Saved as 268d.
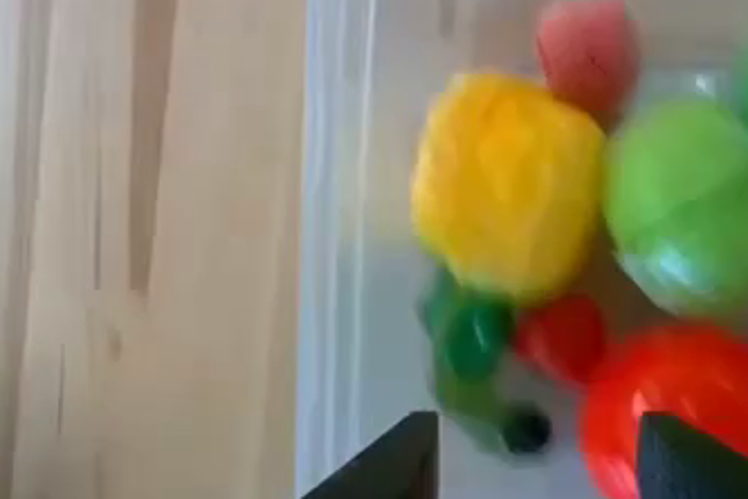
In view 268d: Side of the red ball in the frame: right.
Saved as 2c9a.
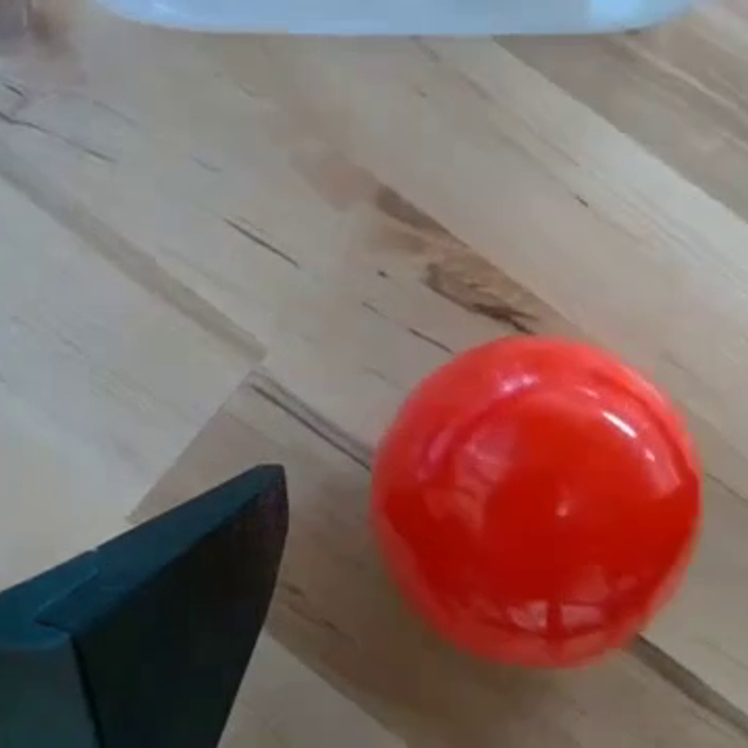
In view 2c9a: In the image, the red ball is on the right.
